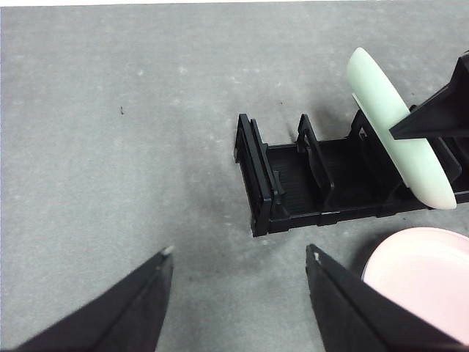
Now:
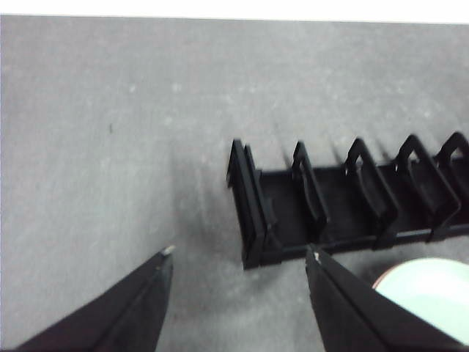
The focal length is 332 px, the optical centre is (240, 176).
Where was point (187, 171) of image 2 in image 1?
[197, 148]
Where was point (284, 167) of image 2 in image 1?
[290, 142]
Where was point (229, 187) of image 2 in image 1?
[236, 161]
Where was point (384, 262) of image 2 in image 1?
[388, 227]
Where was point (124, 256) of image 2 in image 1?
[140, 226]
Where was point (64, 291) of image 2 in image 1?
[85, 258]
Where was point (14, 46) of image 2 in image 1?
[26, 36]
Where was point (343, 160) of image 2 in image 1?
[347, 133]
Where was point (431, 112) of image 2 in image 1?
[434, 86]
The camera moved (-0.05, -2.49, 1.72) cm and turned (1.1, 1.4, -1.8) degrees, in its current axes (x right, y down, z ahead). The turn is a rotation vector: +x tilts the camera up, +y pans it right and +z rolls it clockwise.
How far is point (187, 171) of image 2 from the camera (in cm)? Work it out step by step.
Same point in image 1: (197, 148)
Lens distortion: small
Without the rotation = (197, 148) rotated by (-1.1, -1.4, 1.8) degrees = (190, 153)
Parallax in y = 153 - 171 = -18 px
Pixels from centre = 153 - 176 = -23 px
Depth = (focal length × move down - pixels from centre × move ahead) / parallax = (332 × (-2.49) - (-23) × 1.72) / (-18) = (-826.68 - (-39.56)) / (-18) = -787.12 / (-18) = 43.7 cm
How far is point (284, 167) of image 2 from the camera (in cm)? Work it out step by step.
Same point in image 1: (290, 142)
Lens distortion: small
Without the rotation = (290, 142) rotated by (-1.1, -1.4, 1.8) degrees = (283, 150)
Parallax in y = 150 - 167 = -17 px
Pixels from centre = 150 - 176 = -26 px
Depth = (focal length × move down - pixels from centre × move ahead) / parallax = (332 × (-2.49) - (-26) × 1.72) / (-17) = (-826.68 - (-44.72)) / (-17) = -781.96 / (-17) = 46.0 cm
